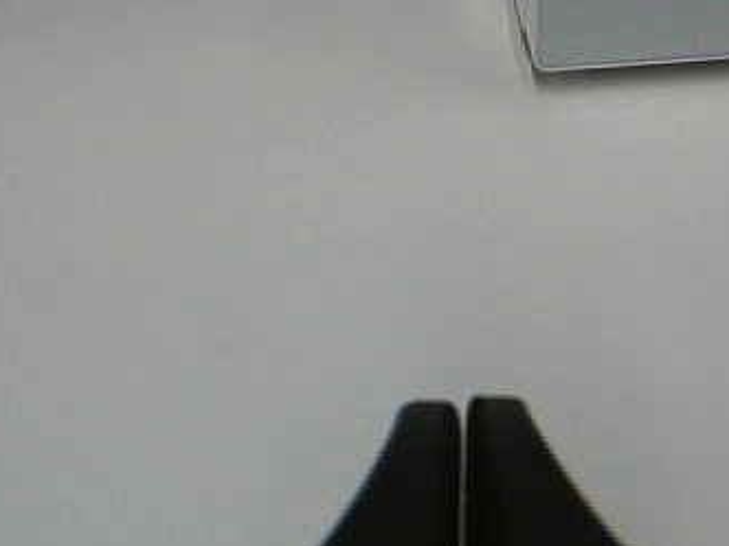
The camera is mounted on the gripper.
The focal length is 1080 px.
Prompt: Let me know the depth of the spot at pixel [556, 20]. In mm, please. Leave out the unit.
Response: 498

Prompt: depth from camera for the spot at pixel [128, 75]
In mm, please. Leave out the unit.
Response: 572

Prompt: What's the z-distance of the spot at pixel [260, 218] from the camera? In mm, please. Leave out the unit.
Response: 499

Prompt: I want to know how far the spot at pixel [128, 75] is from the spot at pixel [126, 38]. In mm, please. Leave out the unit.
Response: 32

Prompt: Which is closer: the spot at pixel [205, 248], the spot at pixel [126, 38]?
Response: spot at pixel [205, 248]

